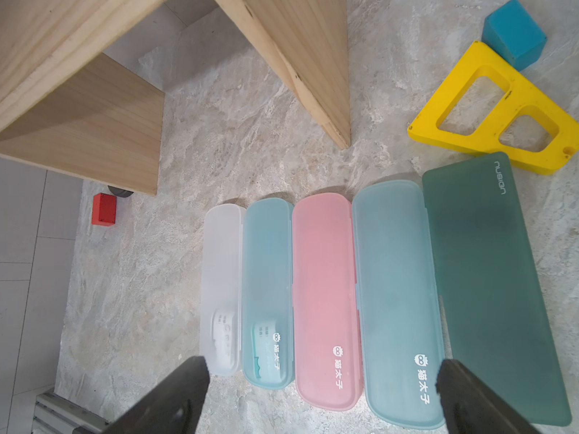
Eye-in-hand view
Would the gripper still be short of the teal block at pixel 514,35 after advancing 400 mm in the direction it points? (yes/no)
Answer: No.
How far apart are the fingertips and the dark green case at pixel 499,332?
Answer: 177 mm.
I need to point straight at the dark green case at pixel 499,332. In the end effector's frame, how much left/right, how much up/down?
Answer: Right: 142 mm, down: 70 mm.
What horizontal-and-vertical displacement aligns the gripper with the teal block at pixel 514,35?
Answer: Right: 165 mm, up: 134 mm.
